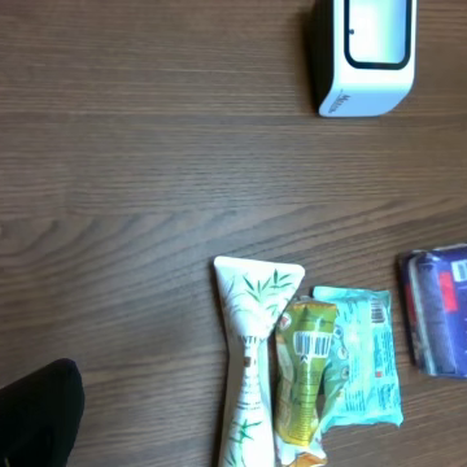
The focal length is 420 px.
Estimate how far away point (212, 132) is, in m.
0.396
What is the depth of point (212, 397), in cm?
36.5
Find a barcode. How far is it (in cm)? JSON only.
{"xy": [313, 343], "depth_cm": 34.3}
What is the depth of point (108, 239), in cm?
35.2
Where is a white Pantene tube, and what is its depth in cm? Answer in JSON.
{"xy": [258, 283], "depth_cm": 36.6}
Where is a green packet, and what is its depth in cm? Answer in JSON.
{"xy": [362, 388], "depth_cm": 37.0}
